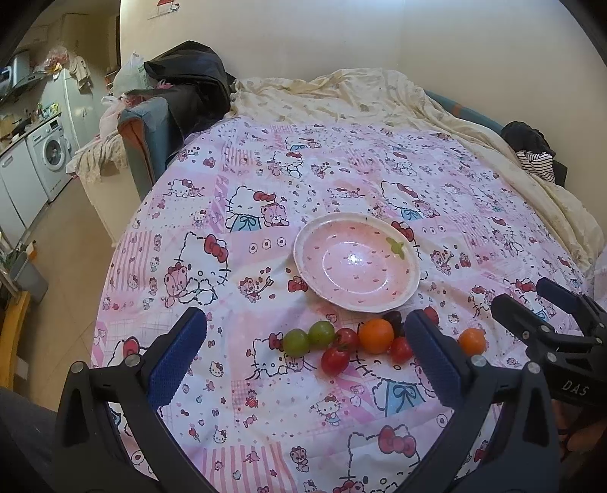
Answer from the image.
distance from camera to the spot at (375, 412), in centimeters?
17.9 cm
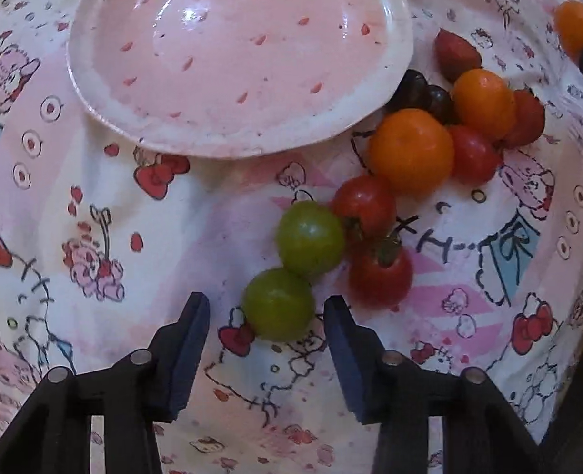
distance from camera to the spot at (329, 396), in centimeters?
13.5 cm
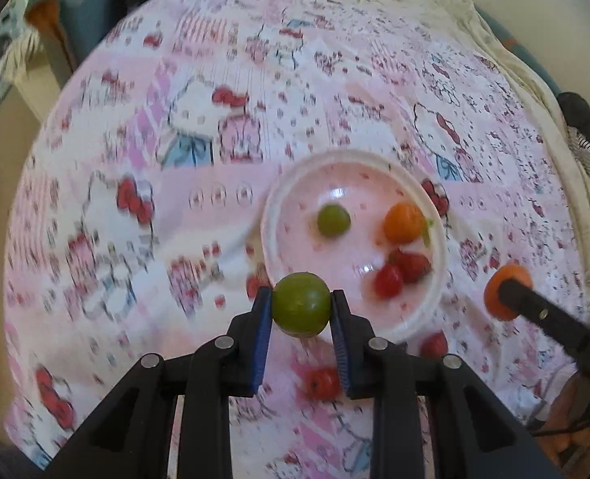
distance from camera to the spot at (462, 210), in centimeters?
26.8 cm
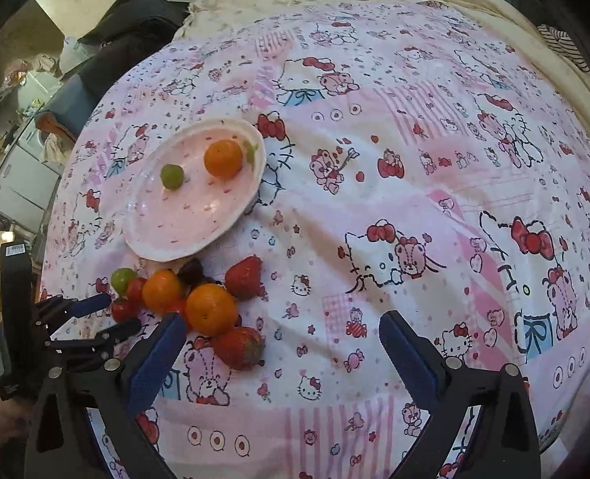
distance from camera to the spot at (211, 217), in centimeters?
24.2 cm
